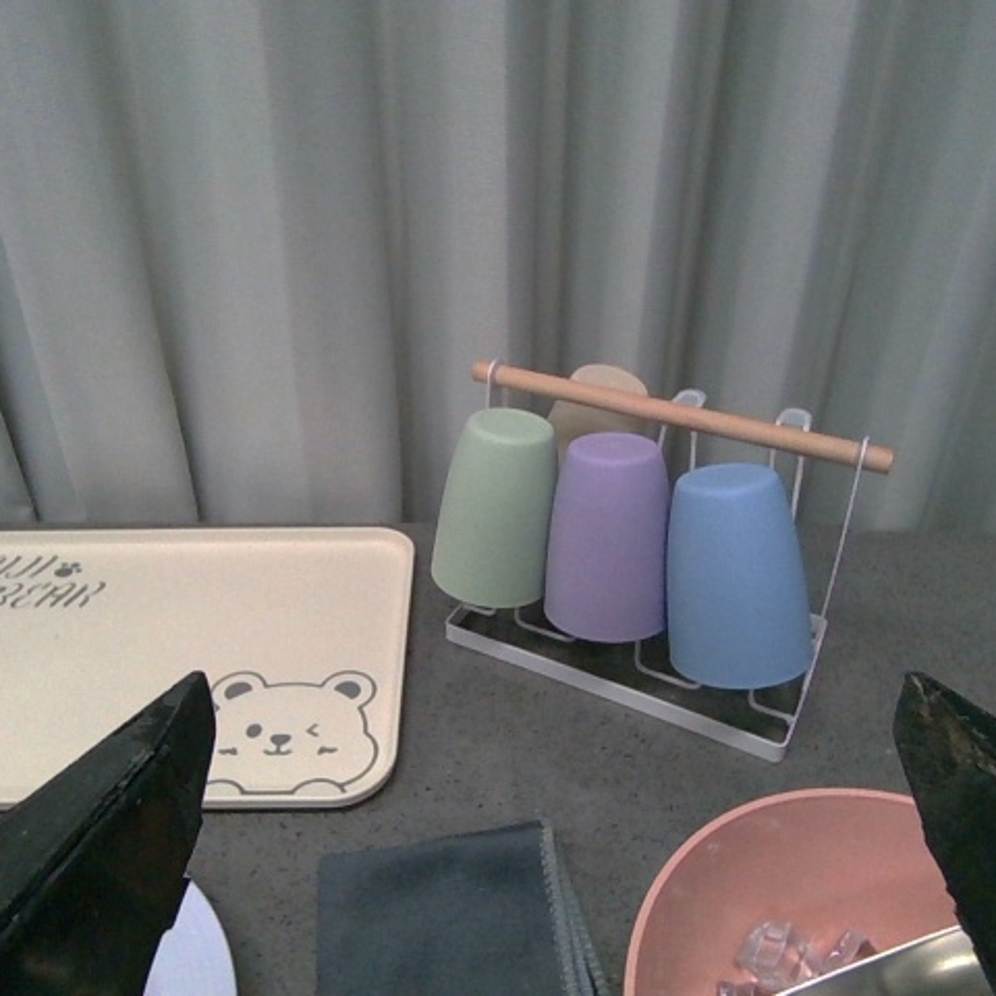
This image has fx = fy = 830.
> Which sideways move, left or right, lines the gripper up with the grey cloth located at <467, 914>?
Left.
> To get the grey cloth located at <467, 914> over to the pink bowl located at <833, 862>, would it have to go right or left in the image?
Right.
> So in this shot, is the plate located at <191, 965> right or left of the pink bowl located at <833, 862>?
Left.
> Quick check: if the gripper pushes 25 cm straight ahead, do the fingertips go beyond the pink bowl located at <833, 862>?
Yes.
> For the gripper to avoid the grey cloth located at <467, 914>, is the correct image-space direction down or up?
Up.
